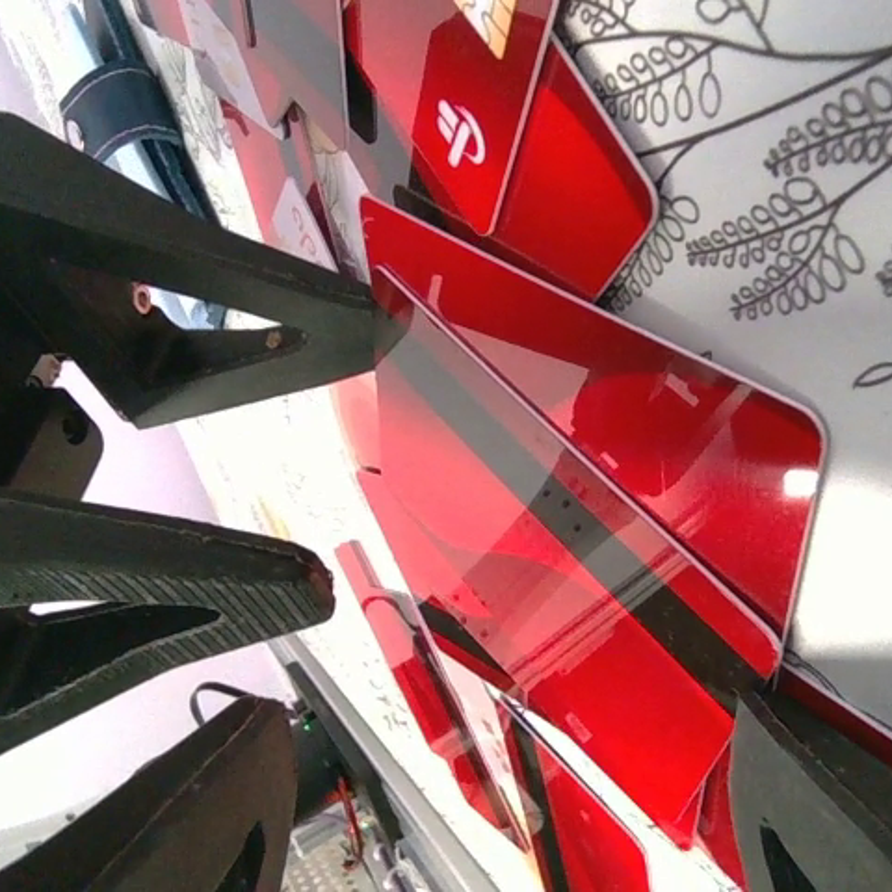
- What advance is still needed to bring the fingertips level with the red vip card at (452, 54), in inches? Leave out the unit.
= 1.2
